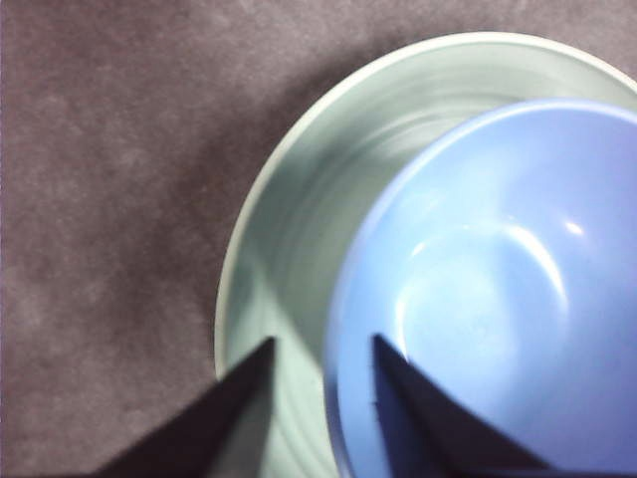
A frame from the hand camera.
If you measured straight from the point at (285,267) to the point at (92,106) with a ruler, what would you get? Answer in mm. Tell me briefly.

My estimate is 84 mm.

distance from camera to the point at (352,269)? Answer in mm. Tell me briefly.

About 121 mm from the camera.

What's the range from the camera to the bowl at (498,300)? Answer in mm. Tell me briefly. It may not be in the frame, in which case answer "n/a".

About 161 mm from the camera.

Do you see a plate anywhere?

Yes

